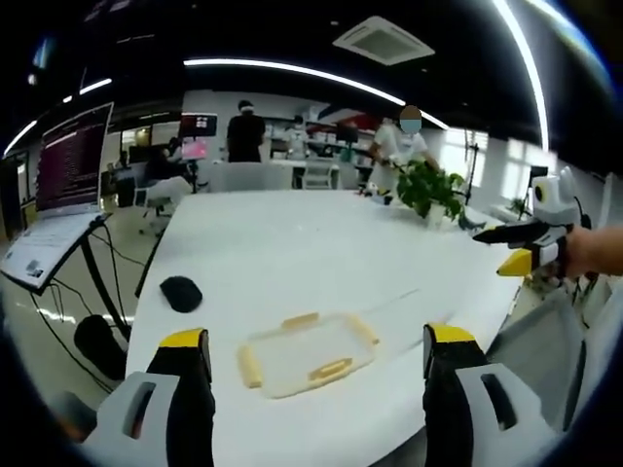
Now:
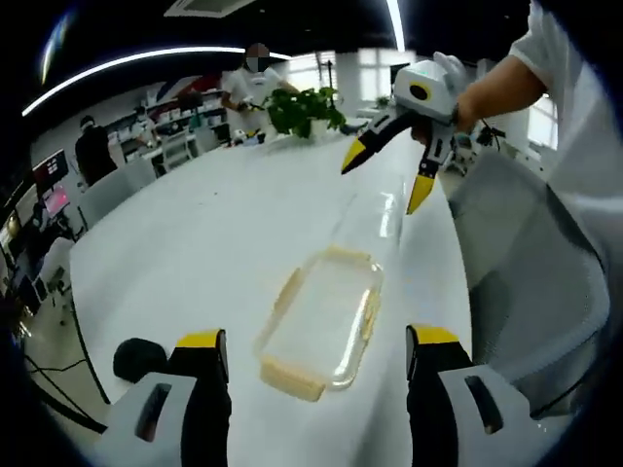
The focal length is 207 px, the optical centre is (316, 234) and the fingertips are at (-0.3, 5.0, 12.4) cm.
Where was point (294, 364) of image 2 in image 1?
[259, 360]
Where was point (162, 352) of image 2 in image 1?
[197, 296]
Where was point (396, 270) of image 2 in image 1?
[387, 364]
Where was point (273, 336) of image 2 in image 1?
[266, 338]
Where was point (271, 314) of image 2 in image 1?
[277, 328]
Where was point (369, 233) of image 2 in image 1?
[396, 325]
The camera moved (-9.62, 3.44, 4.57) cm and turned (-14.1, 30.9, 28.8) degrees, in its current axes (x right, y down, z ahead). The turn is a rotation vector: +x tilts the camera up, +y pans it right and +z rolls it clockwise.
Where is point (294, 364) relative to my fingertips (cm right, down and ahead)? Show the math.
In image 1: (259, 360)
Lens distortion: too large to triangulate
Estimated depth ≈ 17.9 cm
Right of the camera ≈ -2.2 cm
Down from the camera ≈ 13.1 cm
Offset = (right, down, depth) - fingertips = (-2.2, 13.1, 17.9) - (-0.3, 5.0, 12.4) = (-1.9, 8.1, 5.5) cm
If I closed now, would that point be between the fingertips? no
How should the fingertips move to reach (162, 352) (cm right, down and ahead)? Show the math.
In image 1: (197, 296)
Lens distortion: too large to triangulate
Estimated depth ≈ 16.5 cm
Right of the camera ≈ -18.5 cm
Down from the camera ≈ 14.2 cm
Offset = (right, down, depth) - fingertips = (-18.5, 14.2, 16.5) - (-0.3, 5.0, 12.4) = (-18.2, 9.2, 4.1) cm
If I closed now, would that point be between the fingertips? no
